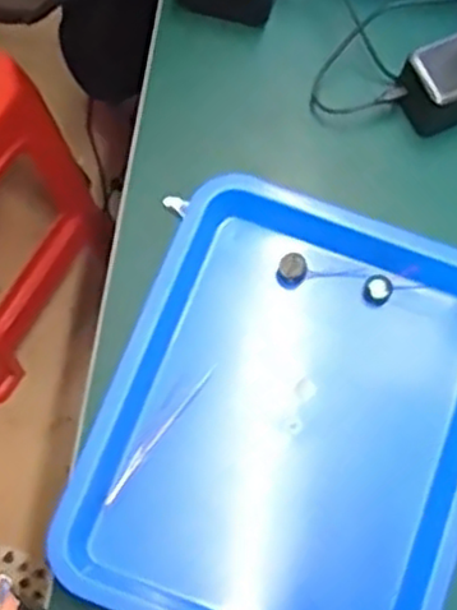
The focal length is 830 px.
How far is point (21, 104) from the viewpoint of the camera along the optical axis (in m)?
1.03

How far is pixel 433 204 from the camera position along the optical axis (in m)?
0.71

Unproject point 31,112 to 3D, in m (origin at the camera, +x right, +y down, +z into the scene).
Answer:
(-0.253, -0.245, 1.070)

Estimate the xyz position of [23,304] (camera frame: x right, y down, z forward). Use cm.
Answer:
(-30.9, 0.0, 124.0)

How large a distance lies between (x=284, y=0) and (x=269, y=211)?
0.679 ft

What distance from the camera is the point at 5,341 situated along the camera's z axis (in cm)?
123.5

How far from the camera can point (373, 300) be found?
2.116 ft

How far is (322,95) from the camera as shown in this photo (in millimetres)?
702

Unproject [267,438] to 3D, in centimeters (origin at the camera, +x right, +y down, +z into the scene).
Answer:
(3.1, 10.7, 65.8)

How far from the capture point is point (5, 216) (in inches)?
57.42

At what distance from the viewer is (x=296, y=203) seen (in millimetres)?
641

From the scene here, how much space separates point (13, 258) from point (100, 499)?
38.02 inches

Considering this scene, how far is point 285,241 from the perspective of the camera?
0.65 m

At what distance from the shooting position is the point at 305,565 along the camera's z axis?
2.031 feet
